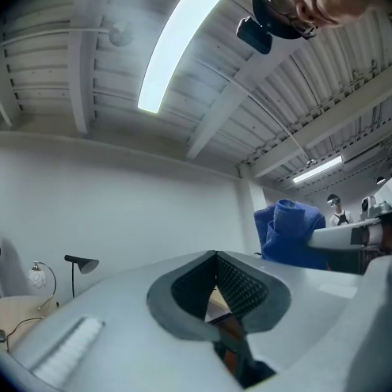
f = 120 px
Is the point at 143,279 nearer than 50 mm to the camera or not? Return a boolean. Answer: false
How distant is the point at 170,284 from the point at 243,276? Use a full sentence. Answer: The actual distance between the point at 243,276 and the point at 170,284 is close to 49 mm.
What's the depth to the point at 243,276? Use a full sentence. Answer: The point at 243,276 appears at a camera distance of 68 mm.
